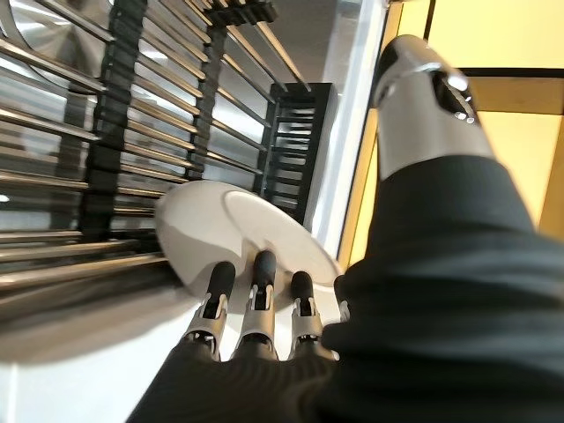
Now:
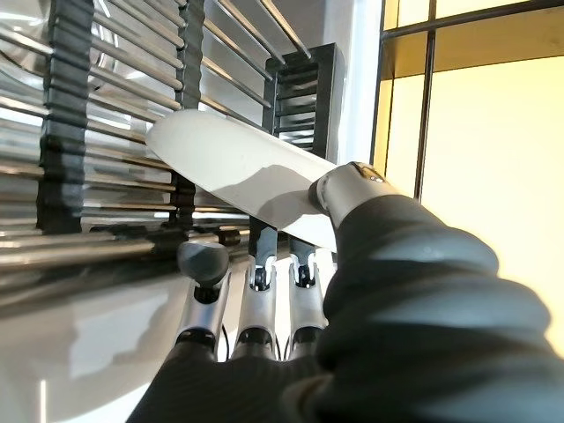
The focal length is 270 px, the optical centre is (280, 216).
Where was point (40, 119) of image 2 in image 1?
[88, 143]
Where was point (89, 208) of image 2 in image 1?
[117, 215]
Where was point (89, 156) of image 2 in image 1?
[122, 173]
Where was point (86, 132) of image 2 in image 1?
[121, 153]
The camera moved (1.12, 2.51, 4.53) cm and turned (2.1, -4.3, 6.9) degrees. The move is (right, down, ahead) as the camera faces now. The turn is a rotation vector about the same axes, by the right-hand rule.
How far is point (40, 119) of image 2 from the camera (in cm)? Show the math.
Match in image 1: (88, 143)
Lens distortion: small
Corrected for the turn = (88, 143) rotated by (-2.1, 4.3, -6.9) degrees = (112, 178)
Parallax in x = 112 − 40 = 72 px
Pixels from centre = 112 − 280 = -168 px
Depth = (focal length × move right − pixels from centre × move ahead) / parallax = (270 × 1.12 − (-168) × 4.53) / 72 = (302.4 − (-761.04)) / 72 = 1063.44 / 72 = 14.8 cm
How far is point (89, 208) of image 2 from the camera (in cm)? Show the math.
Match in image 1: (117, 215)
Lens distortion: small
Corrected for the turn = (117, 215) rotated by (-2.1, 4.3, -6.9) degrees = (145, 242)
Parallax in x = 145 − 89 = 56 px
Pixels from centre = 145 − 280 = -135 px
Depth = (focal length × move right − pixels from centre × move ahead) / parallax = (270 × 1.12 − (-135) × 4.53) / 56 = (302.4 − (-611.55)) / 56 = 913.95 / 56 = 16.3 cm
